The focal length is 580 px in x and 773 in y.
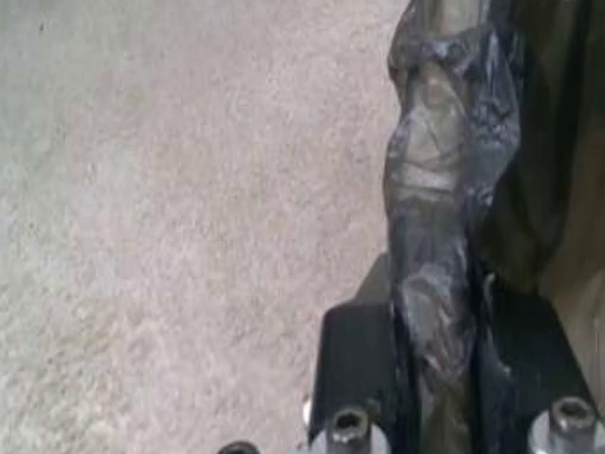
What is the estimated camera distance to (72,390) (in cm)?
36.2

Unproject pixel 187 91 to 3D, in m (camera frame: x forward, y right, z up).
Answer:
(0.446, -0.082, 0.073)

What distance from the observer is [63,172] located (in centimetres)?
43.6

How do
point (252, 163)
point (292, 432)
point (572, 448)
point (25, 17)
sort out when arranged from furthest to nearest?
point (25, 17) > point (252, 163) > point (292, 432) > point (572, 448)

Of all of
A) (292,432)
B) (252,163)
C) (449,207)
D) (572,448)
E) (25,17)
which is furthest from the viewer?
(25,17)

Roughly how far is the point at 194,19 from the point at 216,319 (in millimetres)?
203

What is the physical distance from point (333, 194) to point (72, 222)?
0.582 feet

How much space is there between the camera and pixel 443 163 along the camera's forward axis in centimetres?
12.8

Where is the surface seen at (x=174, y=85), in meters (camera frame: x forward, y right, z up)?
(0.452, -0.092, 0.077)

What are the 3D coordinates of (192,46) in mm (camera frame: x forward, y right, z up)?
(466, -82, 102)

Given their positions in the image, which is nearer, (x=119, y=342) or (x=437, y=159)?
(x=437, y=159)

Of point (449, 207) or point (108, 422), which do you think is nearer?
point (449, 207)

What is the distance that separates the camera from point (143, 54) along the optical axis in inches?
18.56

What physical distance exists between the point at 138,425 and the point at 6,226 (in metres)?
0.159

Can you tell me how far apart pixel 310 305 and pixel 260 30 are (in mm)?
186

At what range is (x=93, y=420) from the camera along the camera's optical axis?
0.351m

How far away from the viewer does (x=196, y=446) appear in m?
0.331

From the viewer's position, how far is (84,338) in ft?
1.231

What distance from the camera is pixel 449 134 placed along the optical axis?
131mm

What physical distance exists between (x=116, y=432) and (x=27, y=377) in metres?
0.068

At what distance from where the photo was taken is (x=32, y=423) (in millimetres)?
359

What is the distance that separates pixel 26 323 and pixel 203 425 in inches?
5.27
